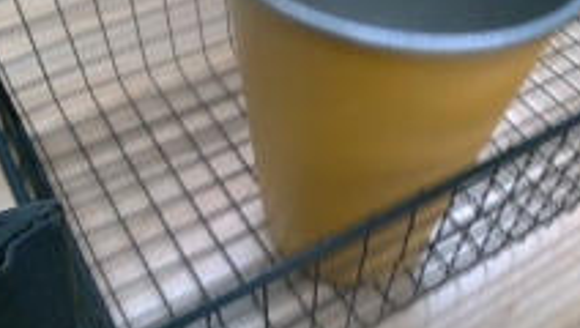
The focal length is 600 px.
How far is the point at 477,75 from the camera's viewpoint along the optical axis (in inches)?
4.33

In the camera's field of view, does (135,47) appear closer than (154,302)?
No

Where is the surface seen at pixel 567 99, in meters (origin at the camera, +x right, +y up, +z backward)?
(0.121, 0.028, -0.256)

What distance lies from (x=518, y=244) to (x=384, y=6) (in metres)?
0.099

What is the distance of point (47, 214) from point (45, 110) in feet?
0.593

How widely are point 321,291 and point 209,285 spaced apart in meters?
0.037

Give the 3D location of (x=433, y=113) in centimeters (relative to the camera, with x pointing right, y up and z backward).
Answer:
(2.8, 1.0, -11.7)

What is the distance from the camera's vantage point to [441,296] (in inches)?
7.81

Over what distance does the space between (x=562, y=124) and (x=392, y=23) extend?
6.4 cm

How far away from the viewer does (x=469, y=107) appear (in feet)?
0.392

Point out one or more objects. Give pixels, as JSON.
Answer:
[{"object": "basket", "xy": [99, 326]}]

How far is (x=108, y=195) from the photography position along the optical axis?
219mm

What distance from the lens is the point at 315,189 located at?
0.150m

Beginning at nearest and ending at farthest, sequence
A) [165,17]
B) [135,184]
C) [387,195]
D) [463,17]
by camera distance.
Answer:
1. [387,195]
2. [463,17]
3. [135,184]
4. [165,17]

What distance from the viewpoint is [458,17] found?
172mm

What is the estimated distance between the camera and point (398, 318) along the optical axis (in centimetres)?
19.3

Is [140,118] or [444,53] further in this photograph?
[140,118]

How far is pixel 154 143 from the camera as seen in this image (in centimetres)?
23.5
